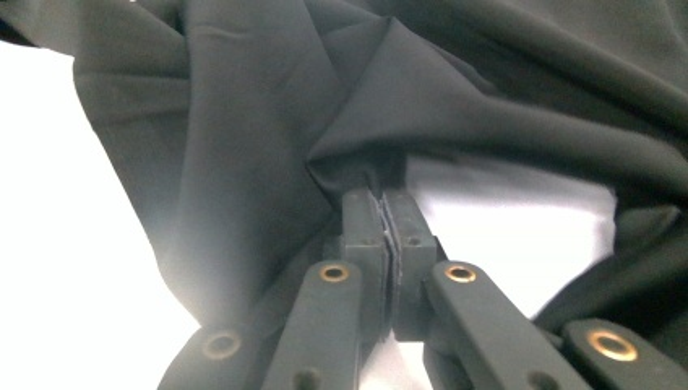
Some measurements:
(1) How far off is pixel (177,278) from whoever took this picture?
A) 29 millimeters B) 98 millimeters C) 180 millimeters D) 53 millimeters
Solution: B
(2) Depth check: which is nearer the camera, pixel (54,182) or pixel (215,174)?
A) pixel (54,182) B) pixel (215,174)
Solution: B
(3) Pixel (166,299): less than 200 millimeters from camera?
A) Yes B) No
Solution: A
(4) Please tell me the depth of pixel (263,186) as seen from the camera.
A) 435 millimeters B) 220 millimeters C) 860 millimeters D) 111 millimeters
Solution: D
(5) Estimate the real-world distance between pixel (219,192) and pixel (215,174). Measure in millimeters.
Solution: 6 millimeters.
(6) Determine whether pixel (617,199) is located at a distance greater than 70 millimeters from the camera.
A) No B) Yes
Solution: B
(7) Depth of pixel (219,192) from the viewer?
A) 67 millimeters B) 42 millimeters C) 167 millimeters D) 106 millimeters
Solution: D
